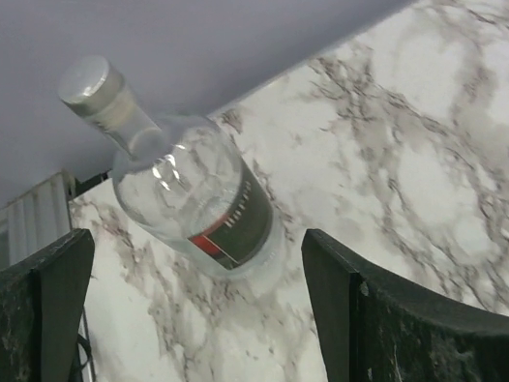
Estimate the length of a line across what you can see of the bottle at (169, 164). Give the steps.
Real size ≈ 8.5 cm
Edge pixels: (123, 208), (213, 123)
Size in pixels = √((213 - 123)² + (208 - 123)²) = 124 px
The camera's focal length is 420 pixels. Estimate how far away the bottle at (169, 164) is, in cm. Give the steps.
Depth = focal length × real size / size in pixels = 420 × 8.5 / 124 = 28.8 cm
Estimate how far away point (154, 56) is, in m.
0.454
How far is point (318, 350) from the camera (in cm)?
33.1
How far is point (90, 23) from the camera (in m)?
0.403
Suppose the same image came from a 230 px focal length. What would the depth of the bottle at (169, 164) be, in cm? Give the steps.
Depth = focal length × real size / size in pixels = 230 × 8.5 / 124 = 15.8 cm
